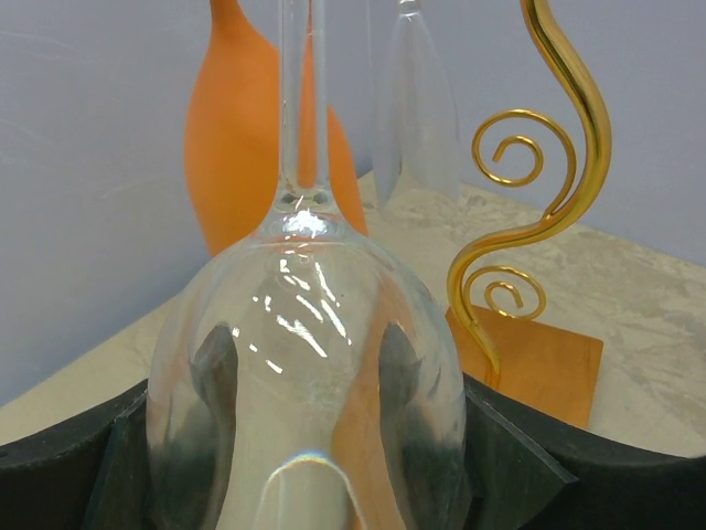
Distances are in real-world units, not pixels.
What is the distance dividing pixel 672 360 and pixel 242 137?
14.81 inches

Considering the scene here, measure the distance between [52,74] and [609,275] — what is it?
520mm

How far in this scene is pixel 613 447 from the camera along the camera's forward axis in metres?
0.080

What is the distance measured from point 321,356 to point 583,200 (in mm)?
155

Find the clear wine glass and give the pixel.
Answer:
(308, 366)

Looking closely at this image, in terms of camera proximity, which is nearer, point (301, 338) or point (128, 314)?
point (301, 338)

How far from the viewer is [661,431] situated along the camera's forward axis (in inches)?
13.65

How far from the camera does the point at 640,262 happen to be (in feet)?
1.562

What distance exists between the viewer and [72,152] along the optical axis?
403 millimetres

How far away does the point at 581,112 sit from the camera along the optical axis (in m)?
0.179

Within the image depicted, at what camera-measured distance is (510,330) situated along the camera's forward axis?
400 mm

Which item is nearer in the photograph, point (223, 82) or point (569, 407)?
point (223, 82)

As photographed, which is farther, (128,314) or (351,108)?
(351,108)

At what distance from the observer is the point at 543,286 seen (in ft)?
1.522

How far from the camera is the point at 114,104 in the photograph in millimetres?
412

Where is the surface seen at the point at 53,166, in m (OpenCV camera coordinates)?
(-0.260, -0.086, 0.395)

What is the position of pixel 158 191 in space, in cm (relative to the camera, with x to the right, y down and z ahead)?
(-19.9, -7.5, 47.3)

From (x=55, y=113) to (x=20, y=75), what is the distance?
0.121 ft
